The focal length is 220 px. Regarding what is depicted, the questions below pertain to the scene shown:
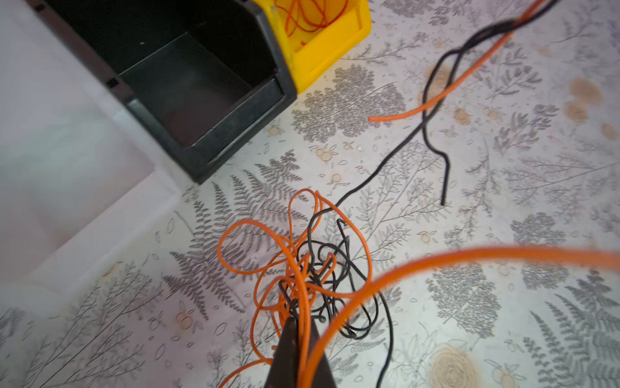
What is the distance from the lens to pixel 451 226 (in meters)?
0.205

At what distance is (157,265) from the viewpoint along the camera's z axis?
0.181 meters

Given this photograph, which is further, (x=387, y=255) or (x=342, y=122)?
(x=342, y=122)

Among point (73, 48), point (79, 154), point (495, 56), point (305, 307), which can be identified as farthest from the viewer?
point (495, 56)

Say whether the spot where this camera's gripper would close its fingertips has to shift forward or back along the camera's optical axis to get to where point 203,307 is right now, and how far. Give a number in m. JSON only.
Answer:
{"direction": "forward", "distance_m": 0.079}

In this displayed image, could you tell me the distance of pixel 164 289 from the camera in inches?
6.92

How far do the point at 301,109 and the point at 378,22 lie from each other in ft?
0.556

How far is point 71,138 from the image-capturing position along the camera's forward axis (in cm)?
20.8

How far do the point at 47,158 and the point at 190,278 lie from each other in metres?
0.176

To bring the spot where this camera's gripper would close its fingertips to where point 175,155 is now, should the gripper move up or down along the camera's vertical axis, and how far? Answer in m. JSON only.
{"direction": "up", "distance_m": 0.083}

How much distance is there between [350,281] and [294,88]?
0.555ft

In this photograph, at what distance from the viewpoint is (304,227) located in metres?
0.197

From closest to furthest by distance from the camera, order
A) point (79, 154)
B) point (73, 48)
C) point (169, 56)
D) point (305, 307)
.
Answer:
point (305, 307) < point (73, 48) < point (79, 154) < point (169, 56)

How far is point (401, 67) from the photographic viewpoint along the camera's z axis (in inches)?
10.37

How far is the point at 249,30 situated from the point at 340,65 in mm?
123

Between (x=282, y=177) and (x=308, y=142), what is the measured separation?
0.045 m

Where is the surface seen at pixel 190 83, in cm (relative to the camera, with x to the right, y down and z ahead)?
(-12.1, -12.1, 23.6)

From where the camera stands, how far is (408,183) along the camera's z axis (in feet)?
0.708

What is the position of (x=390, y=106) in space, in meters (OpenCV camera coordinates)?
(0.102, -0.102, 0.244)

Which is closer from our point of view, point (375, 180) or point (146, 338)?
point (146, 338)

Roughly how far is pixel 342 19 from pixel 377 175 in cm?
15.0

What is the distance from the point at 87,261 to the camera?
14.5 cm

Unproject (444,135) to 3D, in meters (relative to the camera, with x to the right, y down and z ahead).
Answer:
(0.157, -0.068, 0.236)

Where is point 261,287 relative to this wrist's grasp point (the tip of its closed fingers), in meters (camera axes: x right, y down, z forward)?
(-0.032, 0.014, 0.086)

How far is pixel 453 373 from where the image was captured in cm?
16.8

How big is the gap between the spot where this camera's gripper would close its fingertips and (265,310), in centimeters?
8.6

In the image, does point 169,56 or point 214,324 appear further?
point 169,56
